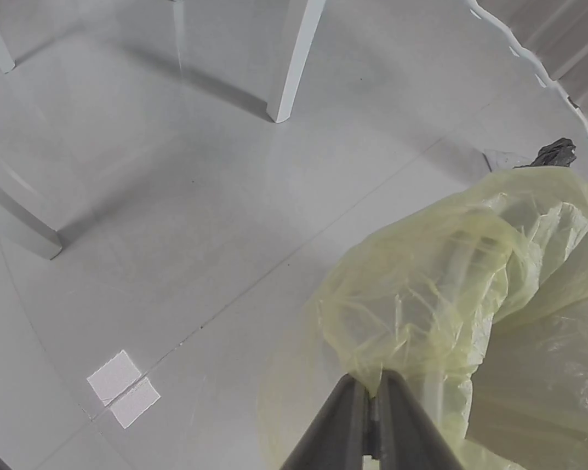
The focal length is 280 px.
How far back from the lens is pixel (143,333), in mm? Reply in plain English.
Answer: Pixel (143,333) appears at a camera distance of 282 mm.
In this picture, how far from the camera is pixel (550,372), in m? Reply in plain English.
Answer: Measured from the camera, pixel (550,372) is 0.134 m away.
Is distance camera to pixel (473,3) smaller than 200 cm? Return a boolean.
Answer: True
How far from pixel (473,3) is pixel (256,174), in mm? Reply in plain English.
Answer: The actual distance between pixel (256,174) and pixel (473,3) is close to 1236 mm.
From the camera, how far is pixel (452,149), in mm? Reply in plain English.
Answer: Relative to the camera, pixel (452,149) sits at a depth of 459 mm.
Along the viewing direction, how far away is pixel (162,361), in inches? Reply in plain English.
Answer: Pixel (162,361) has a depth from the camera of 10.9 in.
